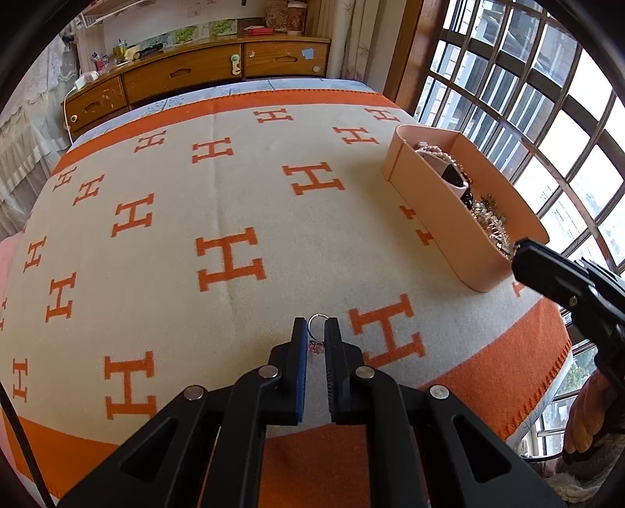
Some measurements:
The spot located at (316, 348) — depth? No need to be exact. Say it as you would aloud.

thirteen centimetres

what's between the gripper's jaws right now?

a small silvery ring is at the tips of the jaws.

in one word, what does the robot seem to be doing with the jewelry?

tidying

What's the depth to the point at (490, 260)? No need to be exact. Say it as you would aloud.

fourteen centimetres

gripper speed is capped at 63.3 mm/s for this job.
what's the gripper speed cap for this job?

63.3 mm/s

Depth to the point at (241, 186), please. No need to be exact. Say it as you would aloud.

twenty centimetres

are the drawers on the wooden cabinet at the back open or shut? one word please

shut

